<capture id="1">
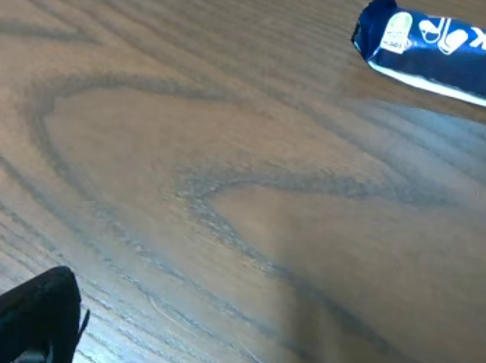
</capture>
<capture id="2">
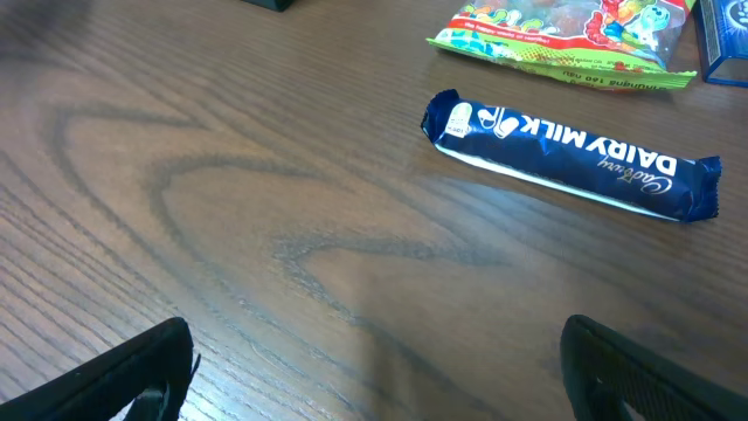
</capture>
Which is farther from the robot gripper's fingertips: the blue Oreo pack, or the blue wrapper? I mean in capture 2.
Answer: the blue Oreo pack
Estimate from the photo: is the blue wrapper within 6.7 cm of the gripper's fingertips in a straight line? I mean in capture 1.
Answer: no
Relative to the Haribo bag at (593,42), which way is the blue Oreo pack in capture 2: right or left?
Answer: right
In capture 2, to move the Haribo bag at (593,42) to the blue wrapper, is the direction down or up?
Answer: down
